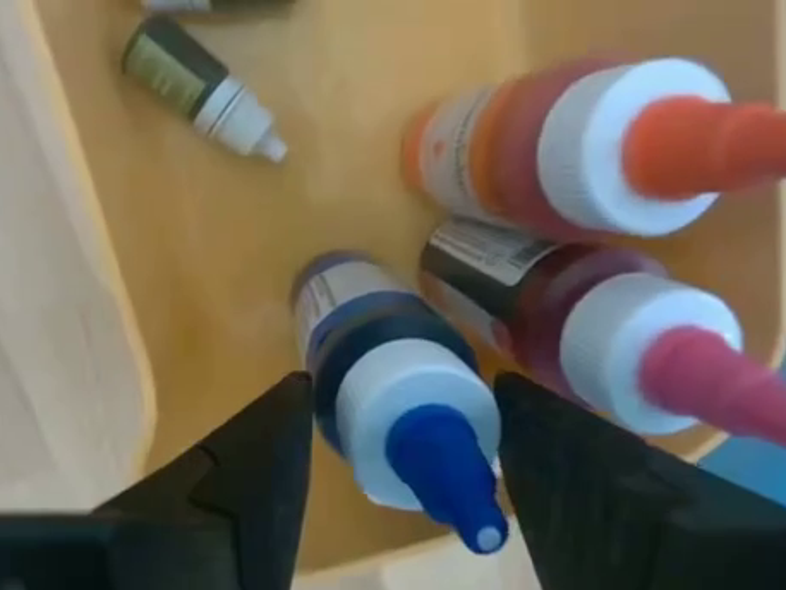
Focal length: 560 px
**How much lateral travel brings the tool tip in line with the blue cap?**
Right 0.003 m.

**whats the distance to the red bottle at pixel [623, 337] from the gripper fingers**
Around 0.043 m.

